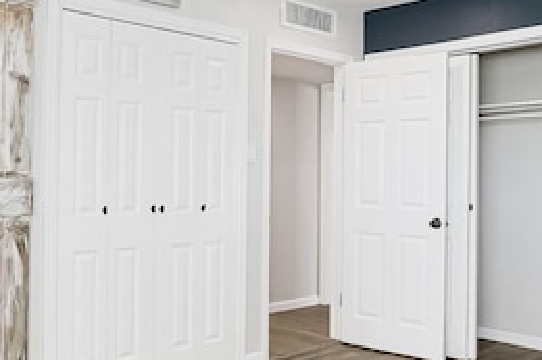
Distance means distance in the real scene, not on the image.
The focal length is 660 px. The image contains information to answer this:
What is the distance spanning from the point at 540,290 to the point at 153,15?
3602 millimetres

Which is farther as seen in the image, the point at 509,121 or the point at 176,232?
the point at 509,121

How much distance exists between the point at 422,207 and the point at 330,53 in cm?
139

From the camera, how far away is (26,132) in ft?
11.3

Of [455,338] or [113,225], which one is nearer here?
[113,225]

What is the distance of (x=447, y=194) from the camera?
4918 millimetres

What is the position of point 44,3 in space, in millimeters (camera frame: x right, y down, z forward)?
(-1229, -959, 3547)

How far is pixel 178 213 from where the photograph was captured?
420cm

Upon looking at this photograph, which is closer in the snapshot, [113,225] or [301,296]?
[113,225]

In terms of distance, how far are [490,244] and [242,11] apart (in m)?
2.79

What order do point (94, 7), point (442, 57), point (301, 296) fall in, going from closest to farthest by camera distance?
point (94, 7), point (442, 57), point (301, 296)

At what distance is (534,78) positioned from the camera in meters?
5.23

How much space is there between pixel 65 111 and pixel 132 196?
0.65m

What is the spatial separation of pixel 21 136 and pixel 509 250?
3.88 m

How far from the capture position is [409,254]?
498cm

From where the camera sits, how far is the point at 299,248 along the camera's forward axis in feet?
22.4

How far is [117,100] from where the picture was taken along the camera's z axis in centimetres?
386

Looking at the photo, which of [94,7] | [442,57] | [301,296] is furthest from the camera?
[301,296]

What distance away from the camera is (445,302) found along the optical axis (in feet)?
16.1

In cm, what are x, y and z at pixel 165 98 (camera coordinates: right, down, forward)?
(-66, -51, 410)

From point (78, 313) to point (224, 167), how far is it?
137 cm

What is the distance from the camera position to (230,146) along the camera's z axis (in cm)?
450

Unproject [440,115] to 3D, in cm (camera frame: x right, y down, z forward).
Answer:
(123, -47, 487)
